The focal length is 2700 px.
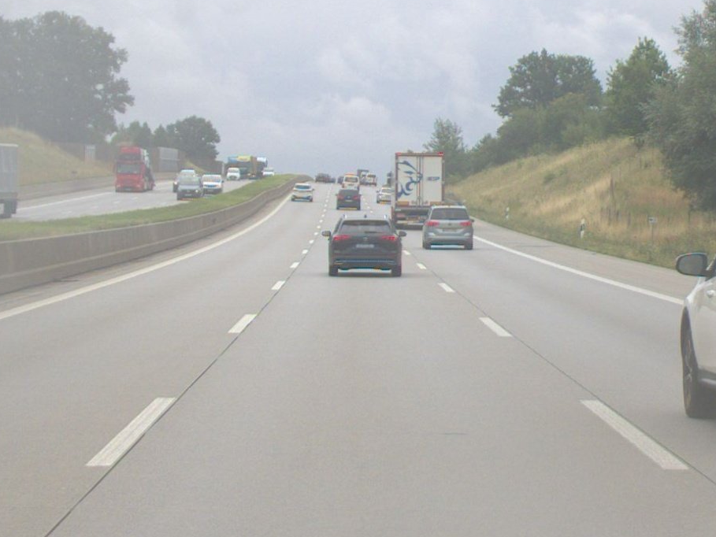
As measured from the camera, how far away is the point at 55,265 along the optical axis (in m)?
54.7

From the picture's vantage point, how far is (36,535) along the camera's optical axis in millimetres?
12867

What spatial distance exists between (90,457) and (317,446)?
5.85 ft

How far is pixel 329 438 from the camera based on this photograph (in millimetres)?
18476

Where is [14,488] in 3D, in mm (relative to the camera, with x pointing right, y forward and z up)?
(-1906, 15008, -1211)

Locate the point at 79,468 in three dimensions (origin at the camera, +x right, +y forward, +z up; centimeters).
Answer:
(-166, 1616, -119)

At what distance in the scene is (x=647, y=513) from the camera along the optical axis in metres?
13.9

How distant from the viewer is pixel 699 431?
19214mm

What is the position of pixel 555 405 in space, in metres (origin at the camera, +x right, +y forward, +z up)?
(1.60, 21.85, -1.11)

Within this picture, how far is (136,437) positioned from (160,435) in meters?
0.17

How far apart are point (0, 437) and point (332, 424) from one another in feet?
8.39

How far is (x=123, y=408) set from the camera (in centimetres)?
2112

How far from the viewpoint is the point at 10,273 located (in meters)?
48.3

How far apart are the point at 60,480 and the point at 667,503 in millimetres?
3521

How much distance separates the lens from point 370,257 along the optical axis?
60.9m

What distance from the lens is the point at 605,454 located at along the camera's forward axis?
17464 millimetres
